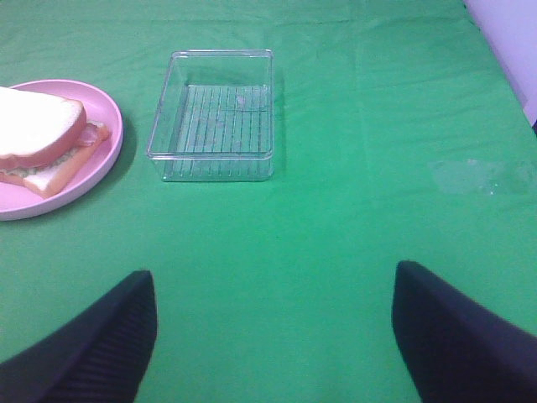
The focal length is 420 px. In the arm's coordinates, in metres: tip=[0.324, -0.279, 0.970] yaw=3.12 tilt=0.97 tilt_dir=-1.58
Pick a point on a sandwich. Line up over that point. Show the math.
Sandwich: pixel (38, 138)
Where the gripper would land: below the image
Gap right in the image ≈ -0.230 m
Gap up in the image ≈ 0.242 m
Image right, in the arm's axes = (cos(yaw), sin(yaw)) = (cos(3.12), sin(3.12)) = (-1.000, 0.022)
Image up, in the arm's axes = (-sin(yaw), cos(yaw)) = (-0.022, -1.000)
Move = gap right * image right + gap up * image up = -0.230 * (-1.000, 0.022) + 0.242 * (-0.022, -1.000) = (0.225, -0.247) m
New position = tip + move = (0.324, -0.279) + (0.225, -0.247) = (0.549, -0.526) m
Distance to move = sqrt(0.225^2 + (-0.247)^2) = 0.334 m
Lined up before the move (within 0.02 m)? 0.334 >= 0.02, so no
